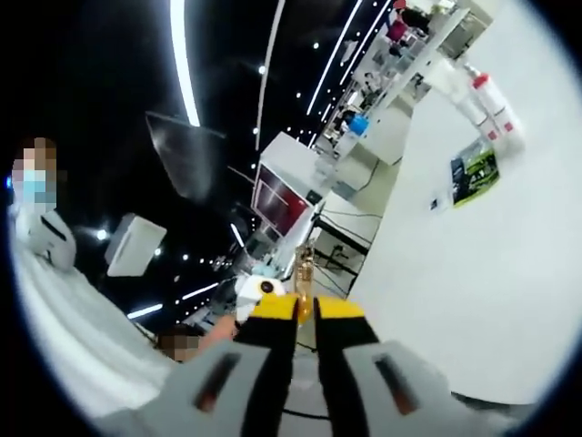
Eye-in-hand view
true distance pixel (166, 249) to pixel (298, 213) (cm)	396.8
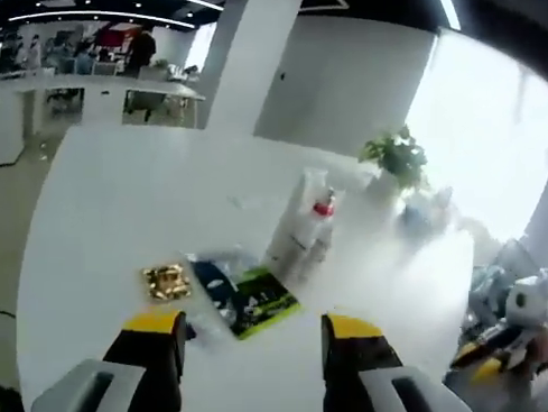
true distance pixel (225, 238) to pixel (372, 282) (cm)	32.0
